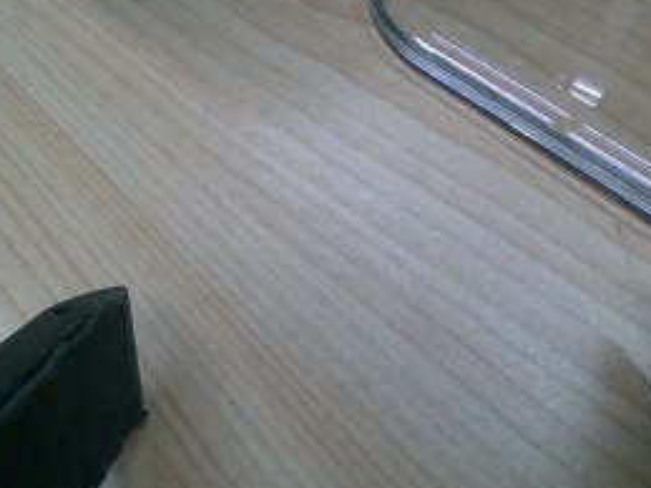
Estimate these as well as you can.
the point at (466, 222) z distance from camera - 113 millimeters.
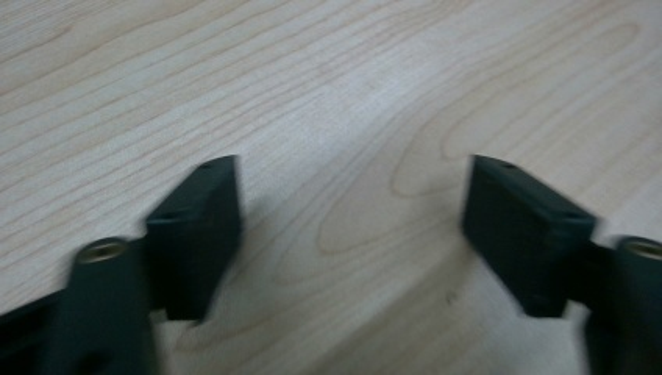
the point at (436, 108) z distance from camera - 121 millimeters.
